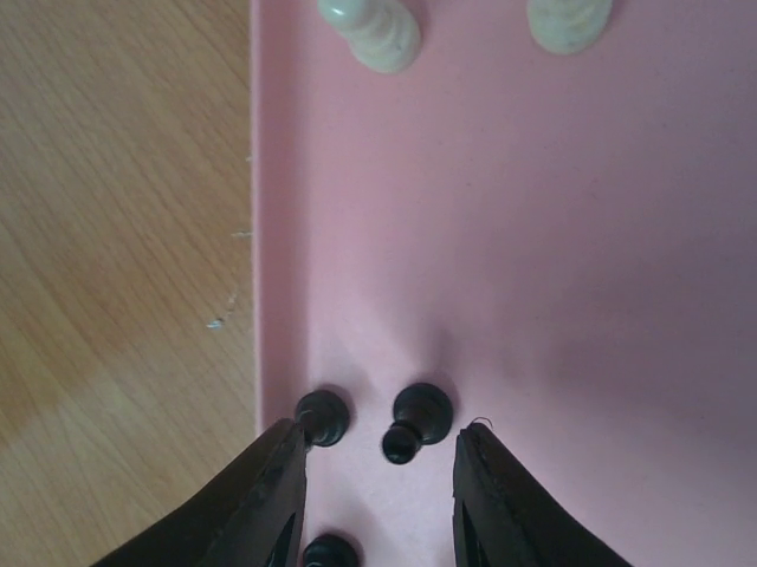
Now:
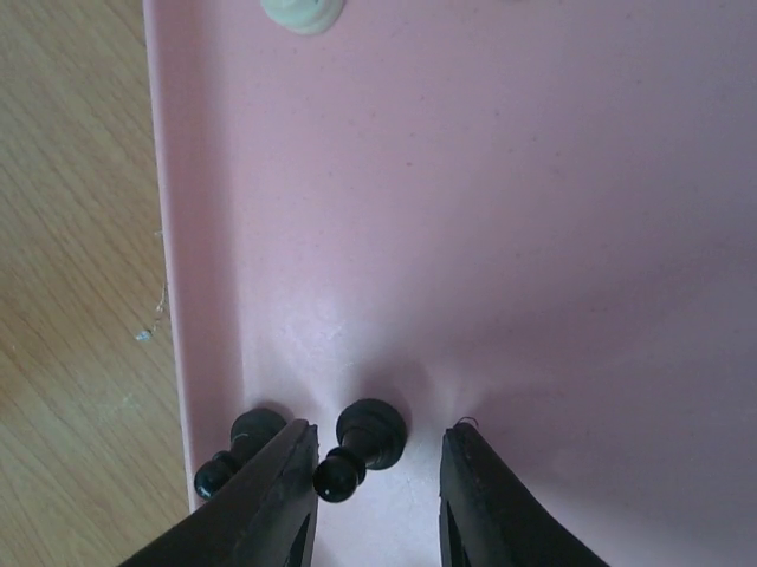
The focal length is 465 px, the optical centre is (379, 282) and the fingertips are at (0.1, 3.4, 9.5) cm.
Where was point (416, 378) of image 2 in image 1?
[465, 366]
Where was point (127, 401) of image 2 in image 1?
[194, 382]
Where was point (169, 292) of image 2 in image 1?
[254, 285]
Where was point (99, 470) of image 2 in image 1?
[163, 446]
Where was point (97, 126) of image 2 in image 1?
[187, 141]
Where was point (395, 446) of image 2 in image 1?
[444, 424]
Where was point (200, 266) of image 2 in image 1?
[279, 264]
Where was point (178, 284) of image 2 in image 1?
[261, 278]
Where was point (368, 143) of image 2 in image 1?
[434, 165]
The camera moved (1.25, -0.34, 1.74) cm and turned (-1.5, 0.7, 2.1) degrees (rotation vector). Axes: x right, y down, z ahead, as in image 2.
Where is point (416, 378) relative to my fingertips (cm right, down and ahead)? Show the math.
In image 1: (465, 366)
Lens distortion: small
Corrected for the turn = (465, 366) rotated by (1.5, -0.7, -2.1) degrees = (462, 350)
Parallax in x = 462 − 416 = 46 px
Pixels from centre = 462 − 379 = 83 px
Depth = (focal length × move right − pixels from centre × move ahead) ÷ parallax = (465 × 1.25 − 83 × 1.74) ÷ 46 = (581.25 − 144.42) ÷ 46 = 436.83 ÷ 46 = 9.5 cm
Right of the camera = (x − centre x) × depth ÷ focal length = (416 − 379) × 9.5 ÷ 465 = 0.8 cm
Down from the camera = (y − centre y) × depth ÷ focal length = (378 − 282) × 9.5 ÷ 465 = 2.0 cm
From the fingertips = (right, down, depth) − fingertips = (0.8, 2.0, 9.5) − (0.1, 3.4, 9.5) = (0.7, -1.4, 0.0) cm
Is that point where the fingertips would close? maybe
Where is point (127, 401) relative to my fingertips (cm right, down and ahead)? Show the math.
In image 1: (194, 382)
Lens distortion: small
Corrected for the turn = (194, 382) rotated by (1.5, -0.7, -2.1) degrees = (192, 377)
Parallax in x = 192 − 127 = 65 px
Pixels from centre = 192 − 379 = -187 px
Depth = (focal length × move right − pixels from centre × move ahead) ÷ parallax = (465 × 1.25 − (-187) × 1.74) ÷ 65 = (581.25 − (-325.38)) ÷ 65 = 906.63 ÷ 65 = 13.9 cm
Right of the camera = (x − centre x) × depth ÷ focal length = (127 − 379) × 13.9 ÷ 465 = -7.5 cm
Down from the camera = (y − centre y) × depth ÷ focal length = (401 − 282) × 13.9 ÷ 465 = 3.6 cm
From the fingertips = (right, down, depth) − fingertips = (-7.5, 3.6, 13.9) − (0.1, 3.4, 9.5) = (-7.6, 0.2, 4.4) cm
Is that point where the fingertips would close? no
